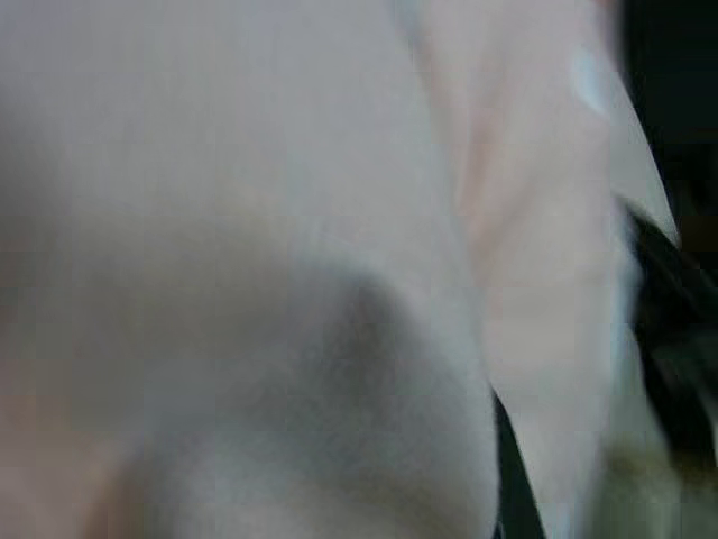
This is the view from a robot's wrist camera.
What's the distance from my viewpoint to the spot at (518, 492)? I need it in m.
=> About 0.061 m
